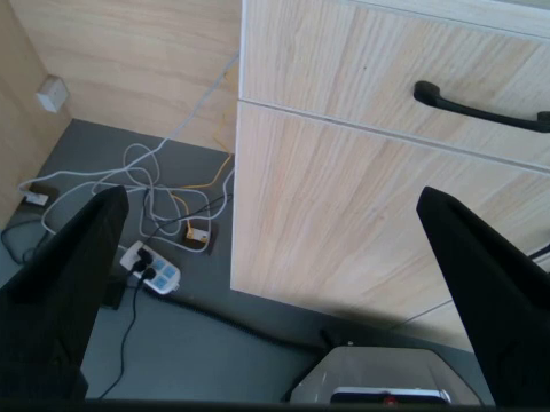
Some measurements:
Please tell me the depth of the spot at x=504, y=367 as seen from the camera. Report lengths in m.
0.092m
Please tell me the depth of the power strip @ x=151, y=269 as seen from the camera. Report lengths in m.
0.936m
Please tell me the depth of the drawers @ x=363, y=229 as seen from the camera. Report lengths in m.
0.542m
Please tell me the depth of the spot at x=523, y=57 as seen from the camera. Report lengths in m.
0.282m
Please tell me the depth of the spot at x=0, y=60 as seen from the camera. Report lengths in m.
0.832m
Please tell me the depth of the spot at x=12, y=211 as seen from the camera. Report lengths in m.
0.966m
